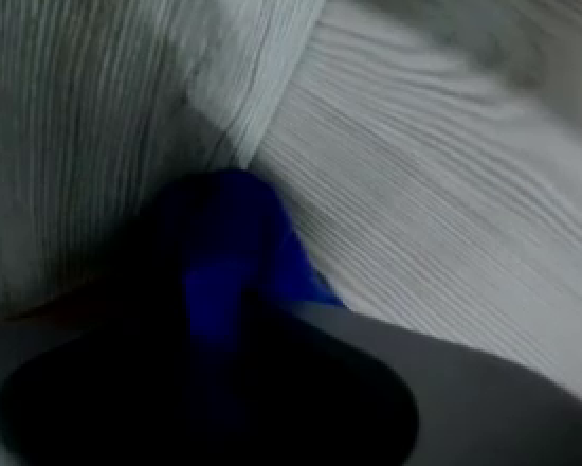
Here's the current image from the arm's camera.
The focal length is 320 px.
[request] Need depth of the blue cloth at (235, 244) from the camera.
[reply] 10.6 cm
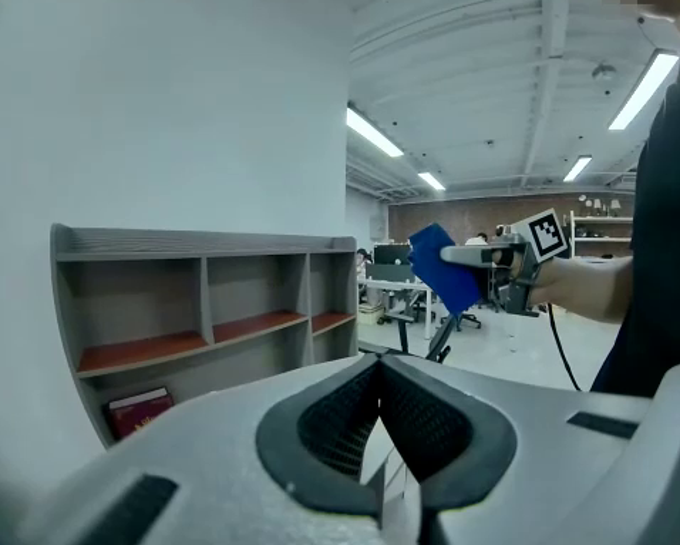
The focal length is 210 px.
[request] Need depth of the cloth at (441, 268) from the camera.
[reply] 30.1 cm
